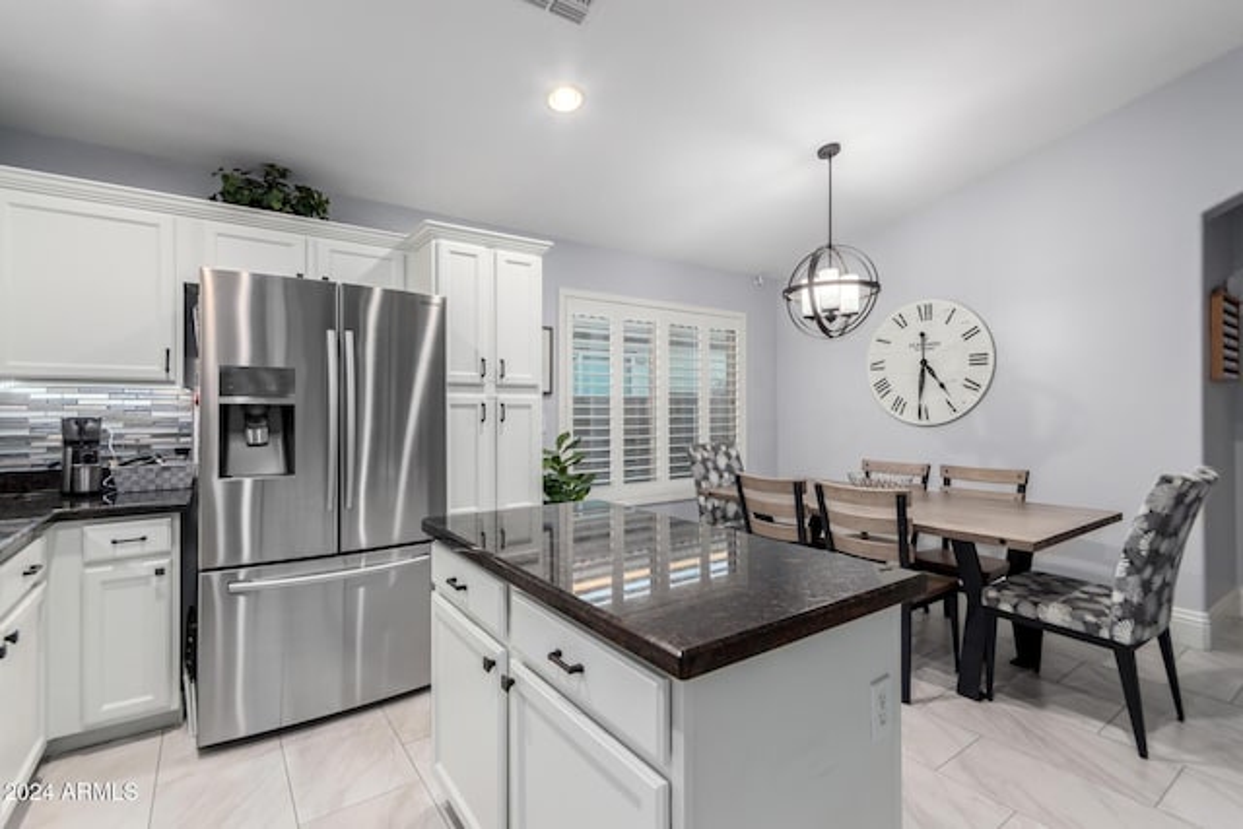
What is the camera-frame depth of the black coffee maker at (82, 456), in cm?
248.2
